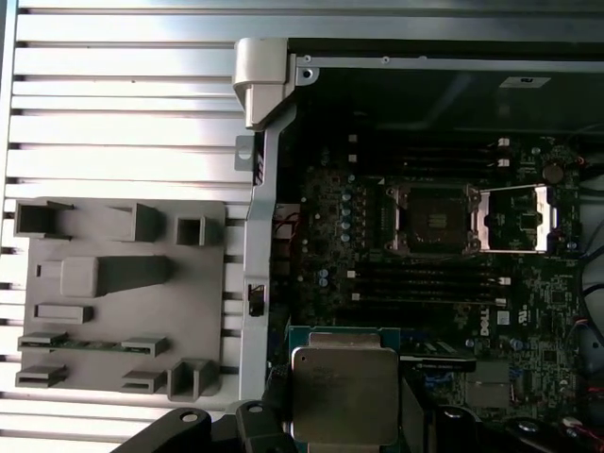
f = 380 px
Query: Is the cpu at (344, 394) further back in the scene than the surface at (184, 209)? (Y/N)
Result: N.
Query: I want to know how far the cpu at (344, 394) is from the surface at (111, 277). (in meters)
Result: 0.22 meters.
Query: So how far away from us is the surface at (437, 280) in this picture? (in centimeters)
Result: 37 centimeters.
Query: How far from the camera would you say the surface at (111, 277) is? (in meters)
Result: 0.29 meters.
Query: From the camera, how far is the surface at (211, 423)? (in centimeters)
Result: 11 centimeters.
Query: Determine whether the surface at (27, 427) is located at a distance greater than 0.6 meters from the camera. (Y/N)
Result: N.
